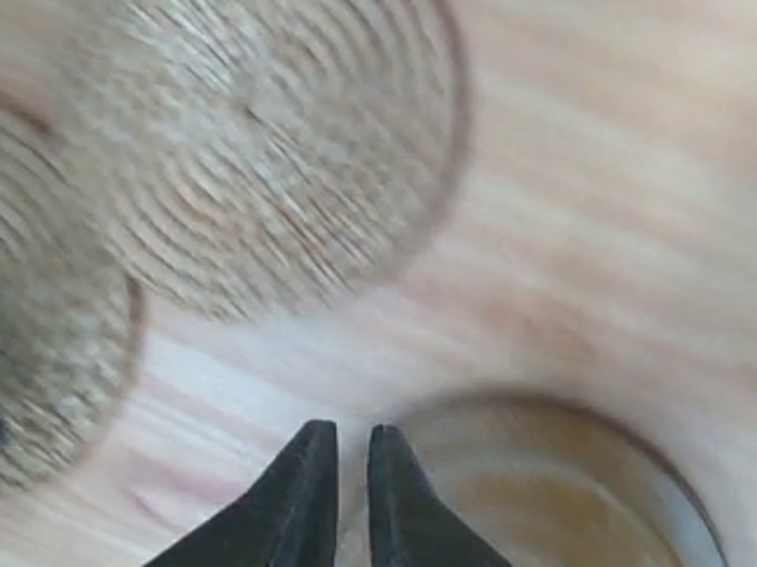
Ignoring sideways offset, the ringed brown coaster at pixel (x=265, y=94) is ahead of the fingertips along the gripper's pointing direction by 10 cm.
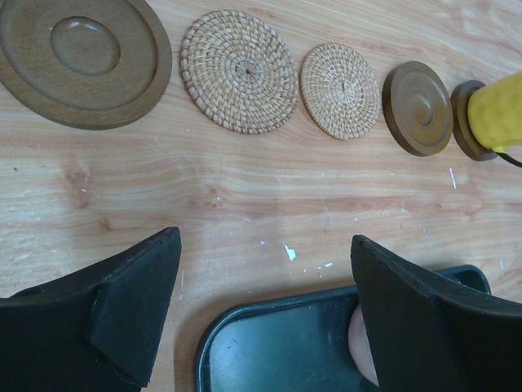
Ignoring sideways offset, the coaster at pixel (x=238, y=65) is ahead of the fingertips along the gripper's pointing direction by 17 cm.
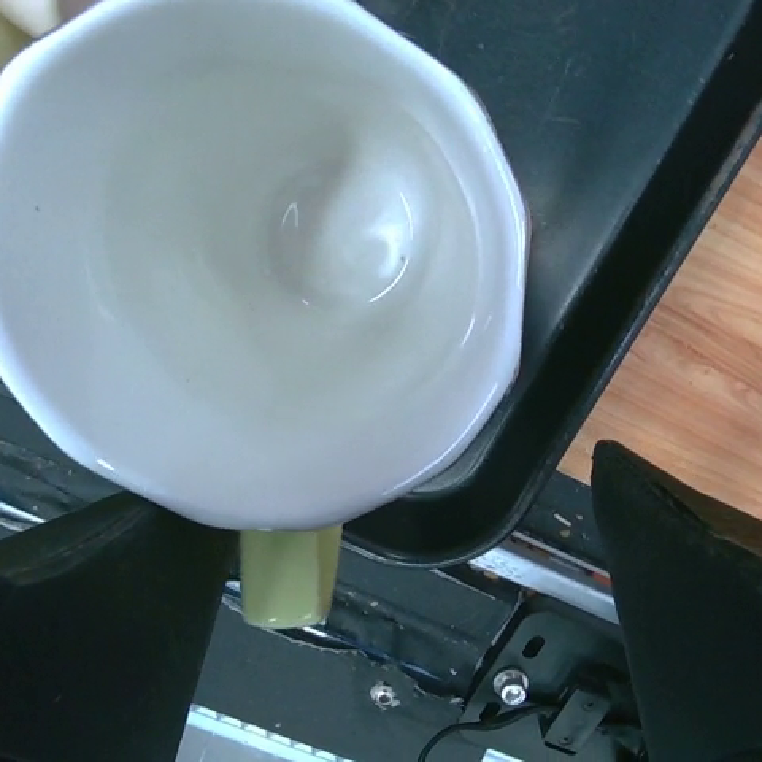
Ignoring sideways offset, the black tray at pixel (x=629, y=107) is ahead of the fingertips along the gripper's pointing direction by 10 cm.
